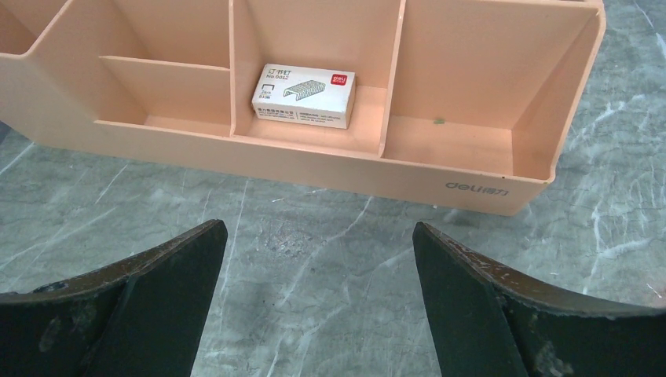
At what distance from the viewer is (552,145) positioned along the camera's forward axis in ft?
0.53

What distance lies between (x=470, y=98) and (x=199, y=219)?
0.18 meters

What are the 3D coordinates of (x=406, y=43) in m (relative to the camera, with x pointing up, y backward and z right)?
(0.076, -0.175, 0.039)

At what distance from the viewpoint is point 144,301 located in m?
0.09

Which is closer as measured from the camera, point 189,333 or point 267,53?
point 189,333

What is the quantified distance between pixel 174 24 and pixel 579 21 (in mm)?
206

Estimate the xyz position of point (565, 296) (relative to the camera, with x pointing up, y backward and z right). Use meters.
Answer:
(-0.023, -0.074, 0.051)

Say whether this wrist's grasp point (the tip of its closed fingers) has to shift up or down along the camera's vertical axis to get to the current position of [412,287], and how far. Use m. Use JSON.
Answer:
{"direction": "down", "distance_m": 0.035}

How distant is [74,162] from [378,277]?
217mm

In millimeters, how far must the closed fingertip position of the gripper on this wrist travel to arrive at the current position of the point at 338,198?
60

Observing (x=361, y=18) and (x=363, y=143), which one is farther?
(x=363, y=143)

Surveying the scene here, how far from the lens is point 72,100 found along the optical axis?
17.6 cm

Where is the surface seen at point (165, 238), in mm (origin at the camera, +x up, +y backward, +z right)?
(-29, -202, -100)

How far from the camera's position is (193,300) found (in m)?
0.12

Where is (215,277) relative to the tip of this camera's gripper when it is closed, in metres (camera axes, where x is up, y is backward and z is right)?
(-0.019, 0.009, -0.042)

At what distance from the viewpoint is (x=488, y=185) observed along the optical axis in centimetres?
17.0

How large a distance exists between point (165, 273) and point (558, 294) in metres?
0.10

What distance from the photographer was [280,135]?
19.9 cm

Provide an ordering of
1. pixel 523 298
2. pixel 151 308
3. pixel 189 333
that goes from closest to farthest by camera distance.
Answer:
pixel 523 298 < pixel 151 308 < pixel 189 333

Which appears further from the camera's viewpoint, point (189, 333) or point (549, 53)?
point (549, 53)

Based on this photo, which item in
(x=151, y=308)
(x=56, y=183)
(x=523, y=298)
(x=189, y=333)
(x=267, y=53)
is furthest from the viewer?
(x=56, y=183)

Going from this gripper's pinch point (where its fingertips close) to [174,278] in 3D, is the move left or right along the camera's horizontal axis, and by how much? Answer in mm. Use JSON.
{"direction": "left", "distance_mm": 43}

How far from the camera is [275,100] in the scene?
7.46 inches

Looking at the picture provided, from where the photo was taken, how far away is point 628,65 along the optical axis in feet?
0.79

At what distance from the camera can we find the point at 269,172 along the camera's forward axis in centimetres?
20.5

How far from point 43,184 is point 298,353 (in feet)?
0.67

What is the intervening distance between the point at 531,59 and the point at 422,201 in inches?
3.61
